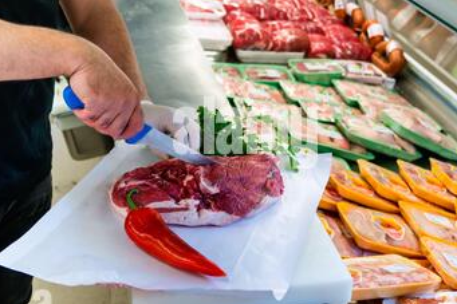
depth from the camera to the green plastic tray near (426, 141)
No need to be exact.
I'd say 1.67 m.
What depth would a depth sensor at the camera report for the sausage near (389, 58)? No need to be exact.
I'd estimate 2.02 m.
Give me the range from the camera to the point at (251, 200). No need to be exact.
It's about 1.13 m away.
